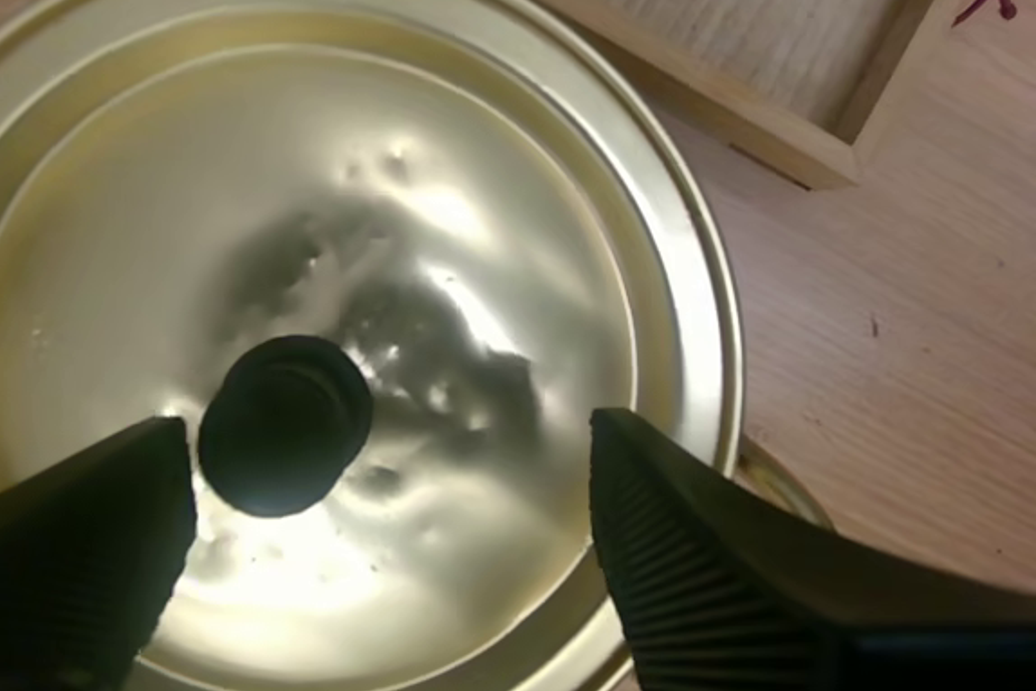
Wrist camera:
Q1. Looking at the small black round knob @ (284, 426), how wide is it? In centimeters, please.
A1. 2.3

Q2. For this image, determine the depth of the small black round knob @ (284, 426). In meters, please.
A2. 0.107

